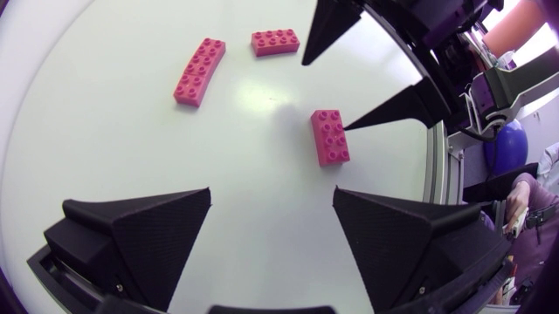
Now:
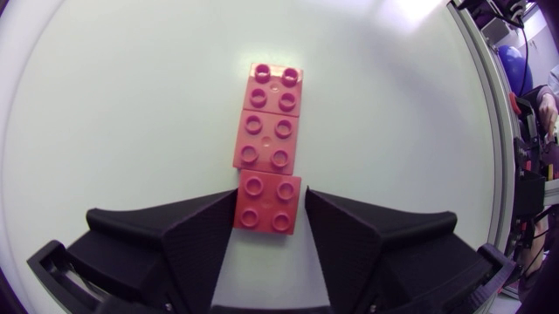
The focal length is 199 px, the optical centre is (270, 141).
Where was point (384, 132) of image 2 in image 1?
[266, 236]
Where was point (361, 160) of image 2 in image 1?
[241, 249]
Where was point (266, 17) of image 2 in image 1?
[212, 130]
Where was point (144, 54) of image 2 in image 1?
[130, 134]
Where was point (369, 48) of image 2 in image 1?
[283, 169]
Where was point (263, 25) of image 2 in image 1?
[206, 139]
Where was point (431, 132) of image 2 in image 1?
[316, 241]
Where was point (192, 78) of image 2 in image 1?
[155, 169]
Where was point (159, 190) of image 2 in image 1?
hidden
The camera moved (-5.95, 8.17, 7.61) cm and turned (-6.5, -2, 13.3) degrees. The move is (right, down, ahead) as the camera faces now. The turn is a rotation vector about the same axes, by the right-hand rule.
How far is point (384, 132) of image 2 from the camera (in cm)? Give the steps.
Match in image 1: (266, 236)
Lens distortion: too large to triangulate
Estimated depth ≈ 12.7 cm
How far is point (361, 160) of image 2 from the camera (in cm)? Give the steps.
Match in image 1: (241, 249)
Lens distortion: too large to triangulate
Estimated depth ≈ 12.2 cm
